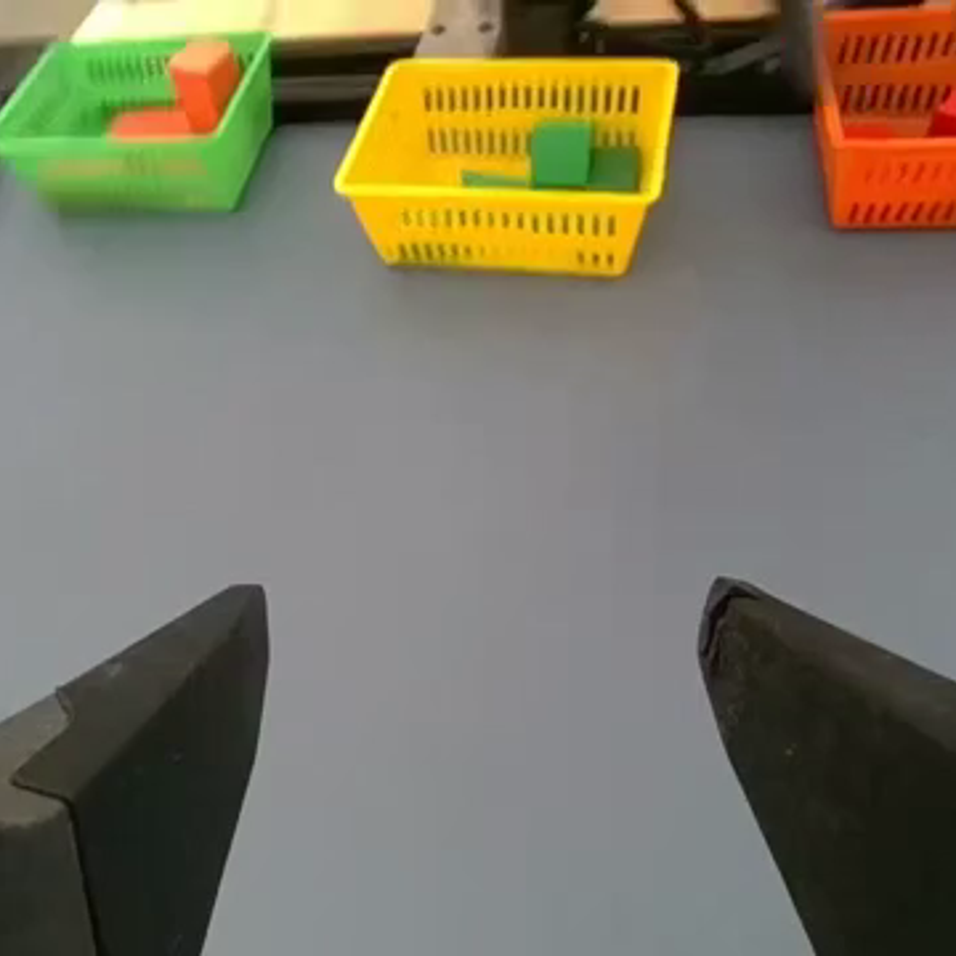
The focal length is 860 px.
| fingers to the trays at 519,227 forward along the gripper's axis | 32.6 cm. |
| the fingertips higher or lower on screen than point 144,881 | Higher. |
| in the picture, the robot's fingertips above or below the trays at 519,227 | Below. |
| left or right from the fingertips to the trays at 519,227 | Right. |
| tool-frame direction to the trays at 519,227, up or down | Up. |
